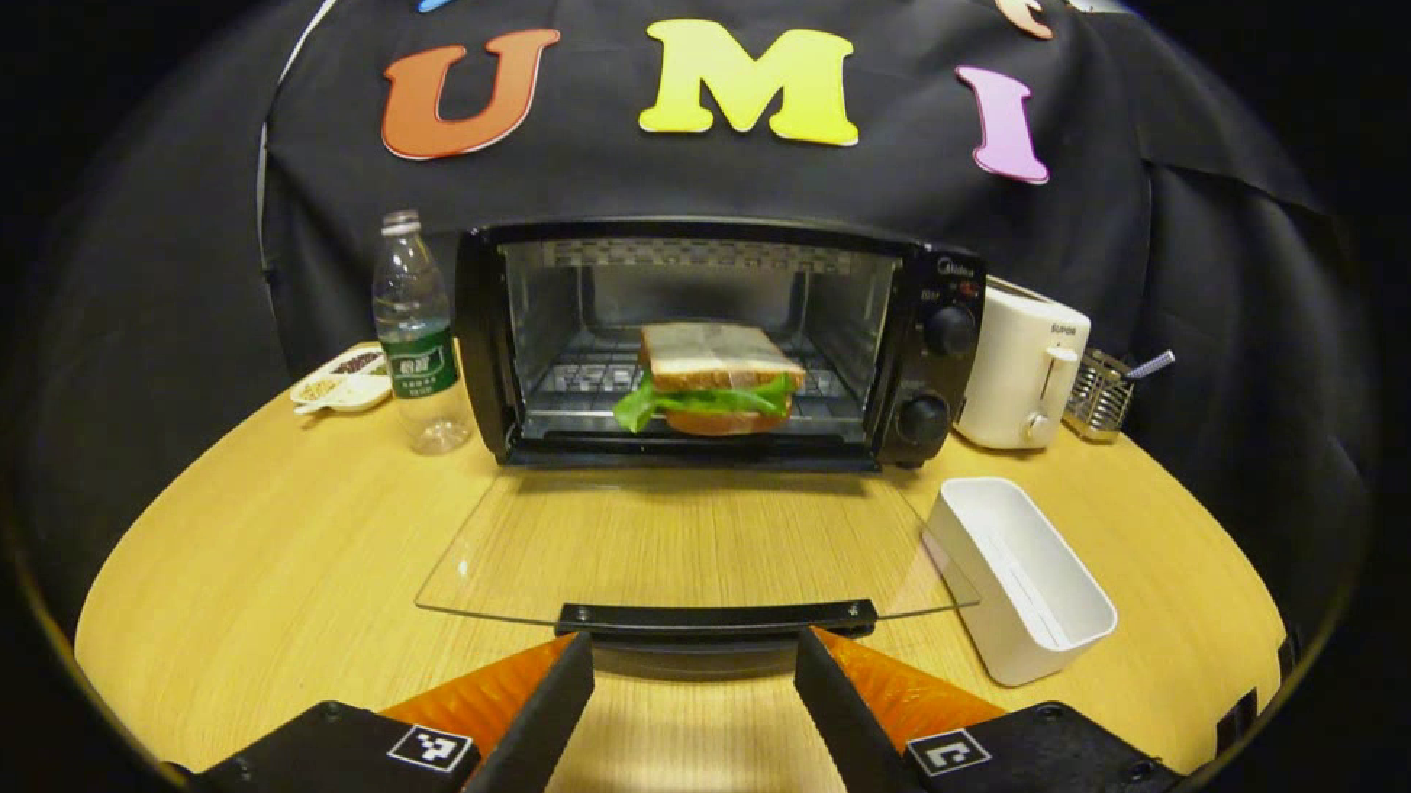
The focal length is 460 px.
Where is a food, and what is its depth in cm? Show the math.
Position in the image: (720, 382)
Opposite edges: (641, 376), (804, 383)
Apparent span = √((804 − 641)² + (383 − 376)²) = 163 px
Real span ≈ 9.6 cm
Depth = focal length × real span ÷ apparent span = 460 × 9.6 ÷ 163 = 27.1 cm
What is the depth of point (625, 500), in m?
0.295
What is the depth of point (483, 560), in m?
0.242
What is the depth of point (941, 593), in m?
0.222
